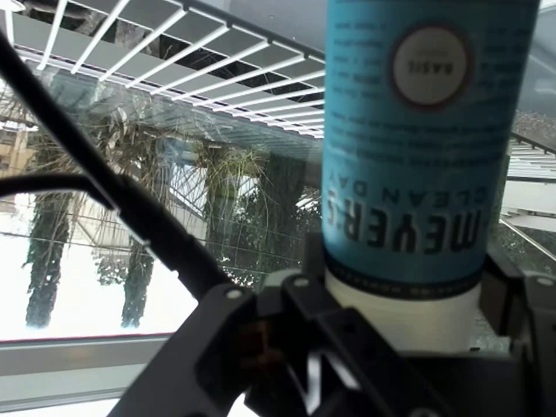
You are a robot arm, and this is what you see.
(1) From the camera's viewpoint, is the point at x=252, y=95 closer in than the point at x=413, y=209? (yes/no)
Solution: no
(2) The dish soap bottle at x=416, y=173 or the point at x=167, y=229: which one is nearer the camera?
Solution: the dish soap bottle at x=416, y=173
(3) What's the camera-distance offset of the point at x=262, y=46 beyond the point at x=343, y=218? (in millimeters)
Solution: 135 millimeters
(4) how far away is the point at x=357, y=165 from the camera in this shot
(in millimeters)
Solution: 117 millimeters
